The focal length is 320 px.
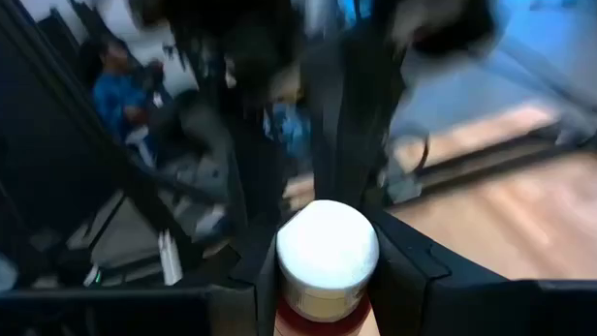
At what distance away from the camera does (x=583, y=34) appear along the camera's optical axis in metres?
2.450

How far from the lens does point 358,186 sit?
126 millimetres

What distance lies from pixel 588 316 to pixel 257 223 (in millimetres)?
70

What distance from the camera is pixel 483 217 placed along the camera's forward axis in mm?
493

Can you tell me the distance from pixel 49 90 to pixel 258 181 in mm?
416

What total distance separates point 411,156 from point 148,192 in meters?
0.513

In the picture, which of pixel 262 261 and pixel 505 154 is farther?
pixel 505 154

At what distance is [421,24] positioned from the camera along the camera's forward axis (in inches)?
5.13

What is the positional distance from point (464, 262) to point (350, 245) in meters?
0.027

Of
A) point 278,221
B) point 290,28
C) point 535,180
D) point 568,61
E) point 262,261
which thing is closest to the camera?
point 262,261

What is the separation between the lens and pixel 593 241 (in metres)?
0.406

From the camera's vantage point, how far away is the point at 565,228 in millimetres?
433

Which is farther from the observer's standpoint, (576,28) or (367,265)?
(576,28)

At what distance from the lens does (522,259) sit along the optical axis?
1.371ft

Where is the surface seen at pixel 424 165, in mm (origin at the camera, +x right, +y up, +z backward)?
(247, 6, -617)

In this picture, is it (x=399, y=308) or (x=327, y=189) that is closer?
(x=399, y=308)

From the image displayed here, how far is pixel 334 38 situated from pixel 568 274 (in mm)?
445

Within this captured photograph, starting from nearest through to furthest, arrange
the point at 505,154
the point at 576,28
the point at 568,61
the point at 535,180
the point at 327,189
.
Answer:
the point at 327,189 < the point at 535,180 < the point at 505,154 < the point at 568,61 < the point at 576,28

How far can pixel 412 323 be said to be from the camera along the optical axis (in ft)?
0.237

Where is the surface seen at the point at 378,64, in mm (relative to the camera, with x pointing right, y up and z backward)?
(34, 44, -134)

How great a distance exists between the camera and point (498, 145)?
23.29 inches

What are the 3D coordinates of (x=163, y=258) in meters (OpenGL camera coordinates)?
(-0.237, -0.158, -0.547)

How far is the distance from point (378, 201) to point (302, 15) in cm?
46.7
